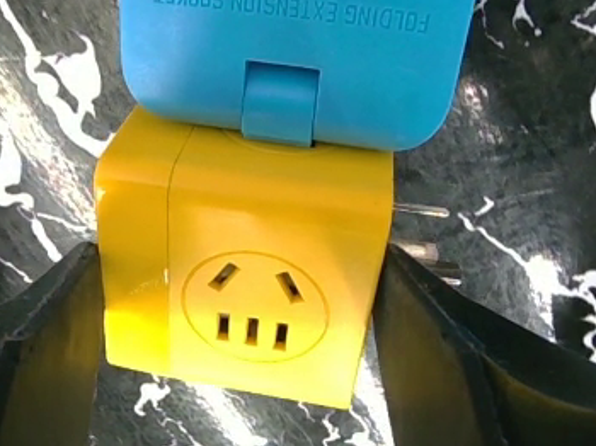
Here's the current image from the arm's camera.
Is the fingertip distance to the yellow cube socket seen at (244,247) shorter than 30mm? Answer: yes
